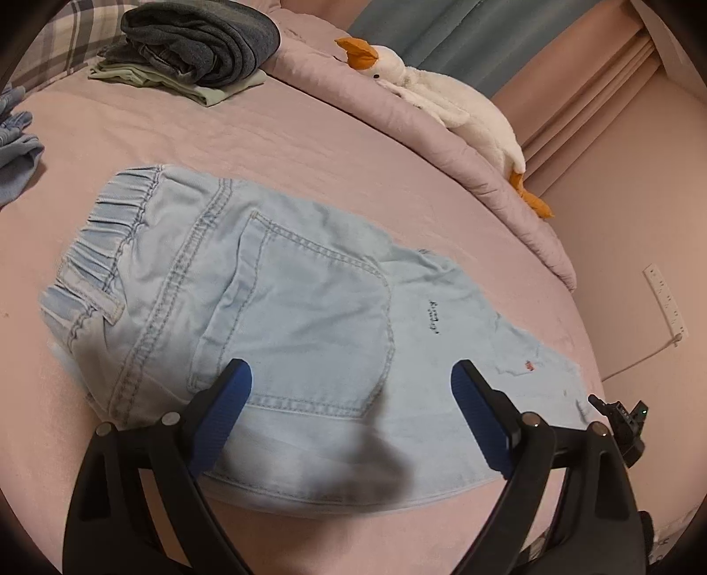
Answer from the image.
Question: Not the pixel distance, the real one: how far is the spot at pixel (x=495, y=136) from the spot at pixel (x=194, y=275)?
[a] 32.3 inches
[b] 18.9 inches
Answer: [a] 32.3 inches

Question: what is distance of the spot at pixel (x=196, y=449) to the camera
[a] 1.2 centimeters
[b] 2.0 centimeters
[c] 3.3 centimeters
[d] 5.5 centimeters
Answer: [d] 5.5 centimeters

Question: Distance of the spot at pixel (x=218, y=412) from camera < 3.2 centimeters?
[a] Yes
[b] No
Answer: [b] No

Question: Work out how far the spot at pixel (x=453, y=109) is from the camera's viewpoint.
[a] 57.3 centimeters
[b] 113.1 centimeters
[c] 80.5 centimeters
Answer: [a] 57.3 centimeters

